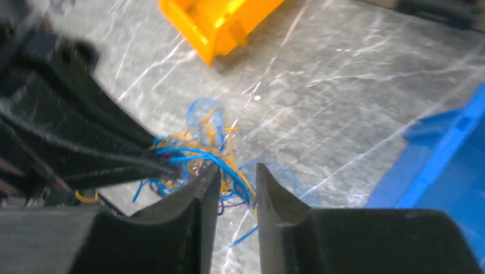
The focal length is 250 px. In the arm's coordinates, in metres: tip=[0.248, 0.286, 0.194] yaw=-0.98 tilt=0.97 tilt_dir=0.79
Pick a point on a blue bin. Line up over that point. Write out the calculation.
Blue bin: pixel (438, 154)
Going straight down, the gripper lands at: (281, 160)
Gap right in the image ≈ 0.137 m
Gap up in the image ≈ 0.008 m
Image right, in the arm's axes = (cos(yaw), sin(yaw)) = (cos(-0.98), sin(-0.98)) = (0.557, -0.830)
Image up, in the arm's axes = (-sin(yaw), cos(yaw)) = (0.830, 0.557)
Move = gap right × image right + gap up × image up = 0.137 × (0.557, -0.830) + 0.008 × (0.830, 0.557) = (0.083, -0.109) m
Goal = tip + move = (0.248, 0.286) + (0.083, -0.109) = (0.331, 0.177) m
Distance to move = √(0.083² + (-0.109)²) = 0.137 m
Lined up before moving (within 0.02 m)? 0.137 ≥ 0.02, so no
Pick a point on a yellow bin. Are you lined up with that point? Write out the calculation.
Yellow bin: pixel (214, 37)
Going straight down, the gripper lands at: (281, 160)
Gap right in the image ≈ -0.066 m
Gap up in the image ≈ 0.143 m
Image right, in the arm's axes = (cos(yaw), sin(yaw)) = (cos(-0.98), sin(-0.98)) = (0.557, -0.830)
Image up, in the arm's axes = (-sin(yaw), cos(yaw)) = (0.830, 0.557)
Move = gap right × image right + gap up × image up = -0.066 × (0.557, -0.830) + 0.143 × (0.830, 0.557) = (0.082, 0.134) m
Goal = tip + move = (0.248, 0.286) + (0.082, 0.134) = (0.330, 0.420) m
Distance to move = √(0.082² + 0.134²) = 0.157 m
Lined up (within 0.02 m)? 0.157 ≥ 0.02, so no
